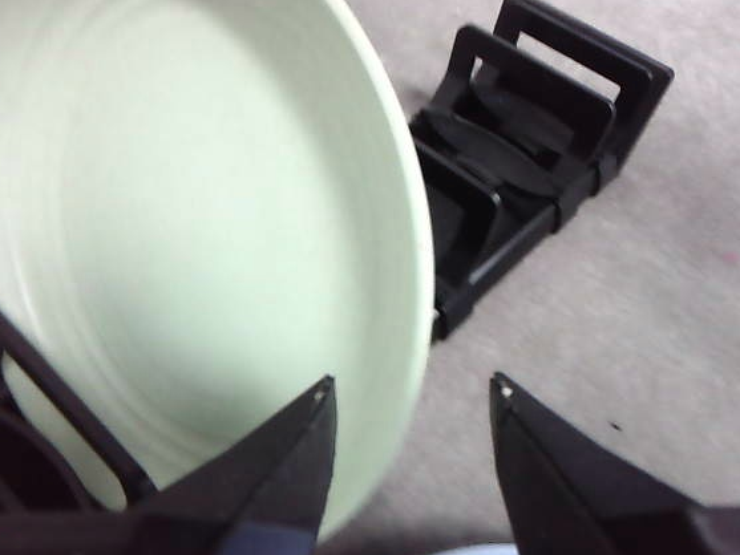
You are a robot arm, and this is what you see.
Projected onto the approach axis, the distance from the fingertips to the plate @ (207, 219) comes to 0.077 metres.
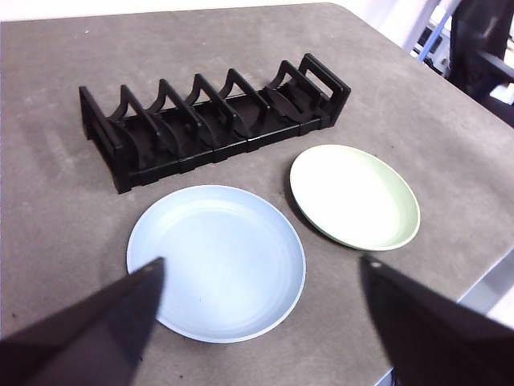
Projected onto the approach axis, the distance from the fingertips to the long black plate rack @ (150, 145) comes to 0.370 metres.
